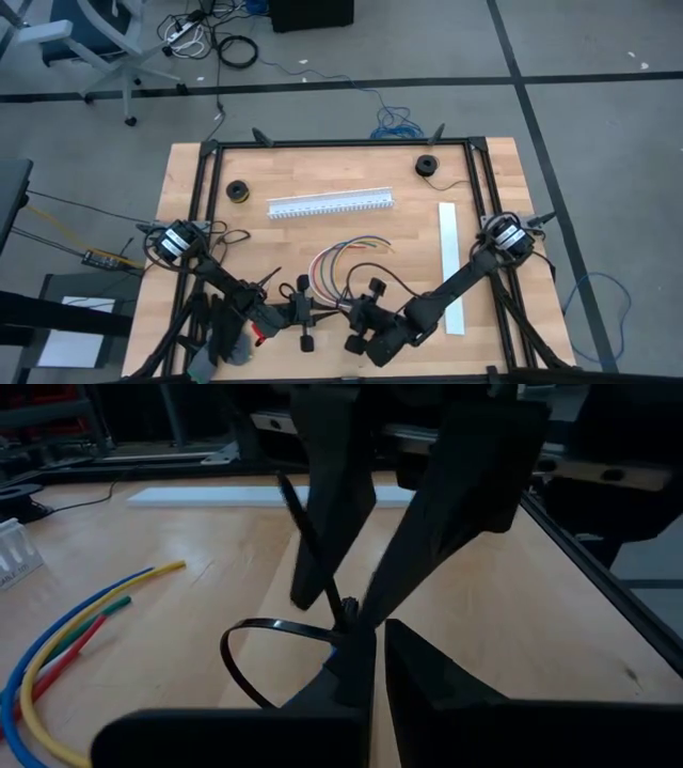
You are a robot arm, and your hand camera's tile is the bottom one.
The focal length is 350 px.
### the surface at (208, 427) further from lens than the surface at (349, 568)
yes

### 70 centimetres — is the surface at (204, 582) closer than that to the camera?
yes

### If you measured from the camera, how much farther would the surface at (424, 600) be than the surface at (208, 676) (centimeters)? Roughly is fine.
5

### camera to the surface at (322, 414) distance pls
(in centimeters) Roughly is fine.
13

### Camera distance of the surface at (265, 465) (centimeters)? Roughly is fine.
53

